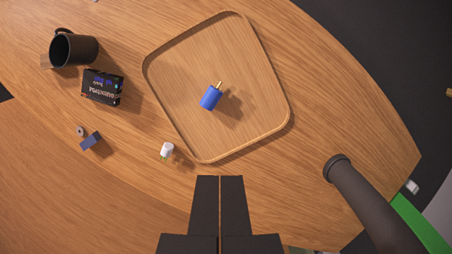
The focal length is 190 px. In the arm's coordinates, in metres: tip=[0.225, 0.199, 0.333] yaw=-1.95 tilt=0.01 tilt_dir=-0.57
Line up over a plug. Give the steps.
Plug: pixel (211, 97)
Where the gripper would land: (220, 98)
Gap right in the image ≈ -0.017 m
Gap up in the image ≈ 0.006 m
Image right, in the arm's axes = (cos(yaw), sin(yaw)) = (cos(-1.95), sin(-1.95)) = (-0.370, -0.929)
Image up, in the arm's axes = (-sin(yaw), cos(yaw)) = (0.929, -0.370)
Move = gap right * image right + gap up * image up = -0.017 * (-0.370, -0.929) + 0.006 * (0.929, -0.370) = (0.012, 0.014) m
Goal = tip + move = (0.225, 0.199) + (0.012, 0.014) = (0.237, 0.213) m
Distance to move = sqrt(0.012^2 + 0.014^2) = 0.018 m
Lined up before the move (within 0.02 m)? 0.018 < 0.02, so yes
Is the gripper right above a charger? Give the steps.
Charger: pixel (167, 150)
Where the gripper would land: (220, 98)
Gap right in the image ≈ -0.114 m
Gap up in the image ≈ -0.110 m
Image right, in the arm's axes = (cos(yaw), sin(yaw)) = (cos(-1.95), sin(-1.95)) = (-0.370, -0.929)
Image up, in the arm's axes = (-sin(yaw), cos(yaw)) = (0.929, -0.370)
Move = gap right * image right + gap up * image up = -0.114 * (-0.370, -0.929) + (-0.110) * (0.929, -0.370) = (-0.060, 0.147) m
Goal = tip + move = (0.225, 0.199) + (-0.060, 0.147) = (0.165, 0.346) m
Distance to move = sqrt((-0.060)^2 + 0.147^2) = 0.159 m
Lined up (within 0.02 m)? 0.159 >= 0.02, so no
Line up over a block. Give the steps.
Block: pixel (90, 140)
Where the gripper would land: (220, 98)
Gap right in the image ≈ -0.329 m
Gap up in the image ≈ -0.098 m
Image right, in the arm's axes = (cos(yaw), sin(yaw)) = (cos(-1.95), sin(-1.95)) = (-0.370, -0.929)
Image up, in the arm's axes = (-sin(yaw), cos(yaw)) = (0.929, -0.370)
Move = gap right * image right + gap up * image up = -0.329 * (-0.370, -0.929) + (-0.098) * (0.929, -0.370) = (0.031, 0.342) m
Goal = tip + move = (0.225, 0.199) + (0.031, 0.342) = (0.256, 0.541) m
Distance to move = sqrt(0.031^2 + 0.342^2) = 0.343 m
Lined up before the move (within 0.02 m)? 0.343 >= 0.02, so no
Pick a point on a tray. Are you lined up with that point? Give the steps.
Tray: pixel (205, 63)
Where the gripper would land: (220, 98)
Gap right in the image ≈ -0.030 m
Gap up in the image ≈ 0.069 m
Image right, in the arm's axes = (cos(yaw), sin(yaw)) = (cos(-1.95), sin(-1.95)) = (-0.370, -0.929)
Image up, in the arm's axes = (-sin(yaw), cos(yaw)) = (0.929, -0.370)
Move = gap right * image right + gap up * image up = -0.030 * (-0.370, -0.929) + 0.069 * (0.929, -0.370) = (0.075, 0.002) m
Goal = tip + move = (0.225, 0.199) + (0.075, 0.002) = (0.300, 0.201) m
Distance to move = sqrt(0.075^2 + 0.002^2) = 0.075 m
Lined up (within 0.02 m)? 0.075 >= 0.02, so no
